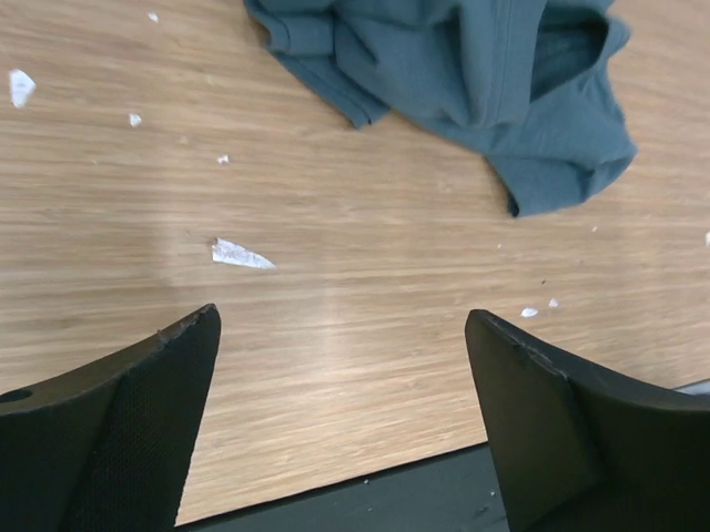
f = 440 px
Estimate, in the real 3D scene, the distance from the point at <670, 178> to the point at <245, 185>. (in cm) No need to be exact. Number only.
42
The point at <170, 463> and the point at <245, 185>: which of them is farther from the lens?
point at <245, 185>
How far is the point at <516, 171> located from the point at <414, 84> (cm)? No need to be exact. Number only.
12
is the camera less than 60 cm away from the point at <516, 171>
Yes.
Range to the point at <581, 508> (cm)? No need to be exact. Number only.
8
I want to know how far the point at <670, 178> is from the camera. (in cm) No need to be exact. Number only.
43
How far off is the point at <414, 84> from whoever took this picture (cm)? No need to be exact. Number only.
24
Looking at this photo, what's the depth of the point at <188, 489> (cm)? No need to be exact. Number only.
23
